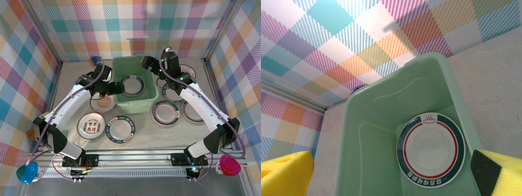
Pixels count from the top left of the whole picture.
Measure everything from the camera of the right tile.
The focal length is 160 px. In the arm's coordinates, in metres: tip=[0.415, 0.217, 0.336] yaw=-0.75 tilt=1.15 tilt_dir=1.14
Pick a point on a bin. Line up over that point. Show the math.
Bin: pixel (367, 163)
Where the gripper would land: (486, 190)
Offset right in the image ≈ -0.198 m
Offset up in the image ≈ 0.053 m
Image right, in the arm's axes = (cos(yaw), sin(yaw)) = (cos(-0.75), sin(-0.75)) = (0.732, -0.682)
Image up, in the arm's axes = (-sin(yaw), cos(yaw)) = (0.682, 0.732)
Move = offset right × image right + offset up × image up = -0.198 × (0.732, -0.682) + 0.053 × (0.682, 0.732) = (-0.109, 0.174) m
Target = tip + move = (0.415, 0.217) + (-0.109, 0.174) = (0.306, 0.391) m
Distance to move = √((-0.109)² + 0.174²) = 0.205 m
Lined up already (within 0.02 m)? 0.205 ≥ 0.02, so no
